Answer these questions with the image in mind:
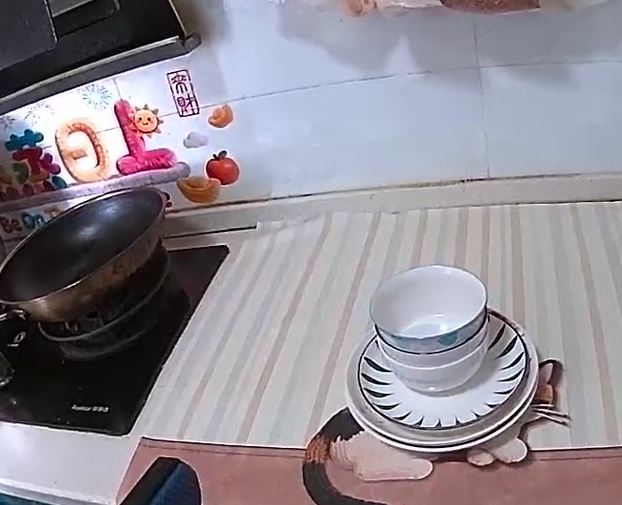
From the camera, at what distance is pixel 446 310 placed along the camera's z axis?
56.8 cm

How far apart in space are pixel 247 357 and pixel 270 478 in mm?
197

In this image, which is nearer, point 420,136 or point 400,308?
point 400,308

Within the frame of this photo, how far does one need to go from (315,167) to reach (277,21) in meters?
0.251

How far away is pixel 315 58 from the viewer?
828mm

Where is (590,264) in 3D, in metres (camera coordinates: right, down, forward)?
(0.373, 0.012, 0.710)

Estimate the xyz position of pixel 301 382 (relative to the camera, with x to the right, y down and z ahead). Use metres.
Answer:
(-0.013, 0.152, 0.671)

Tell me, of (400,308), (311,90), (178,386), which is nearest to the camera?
(400,308)

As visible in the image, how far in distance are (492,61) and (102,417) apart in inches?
28.37

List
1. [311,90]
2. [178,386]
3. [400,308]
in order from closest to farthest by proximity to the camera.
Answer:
[400,308] → [178,386] → [311,90]

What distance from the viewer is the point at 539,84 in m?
0.762

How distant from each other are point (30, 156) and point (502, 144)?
2.936ft

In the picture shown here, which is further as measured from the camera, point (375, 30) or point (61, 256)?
point (61, 256)

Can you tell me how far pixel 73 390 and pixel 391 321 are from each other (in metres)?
0.486

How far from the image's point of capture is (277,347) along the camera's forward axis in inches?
28.87

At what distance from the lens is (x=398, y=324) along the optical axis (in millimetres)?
568

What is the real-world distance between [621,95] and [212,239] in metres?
0.714

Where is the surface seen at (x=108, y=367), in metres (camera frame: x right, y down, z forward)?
(-0.297, 0.157, 0.787)

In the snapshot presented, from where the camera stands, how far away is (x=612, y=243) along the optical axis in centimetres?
73.4

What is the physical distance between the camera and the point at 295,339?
0.739 m

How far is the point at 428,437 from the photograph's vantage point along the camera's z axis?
0.526 metres

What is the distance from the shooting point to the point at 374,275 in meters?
0.809

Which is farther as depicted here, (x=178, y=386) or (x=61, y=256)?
(x=61, y=256)
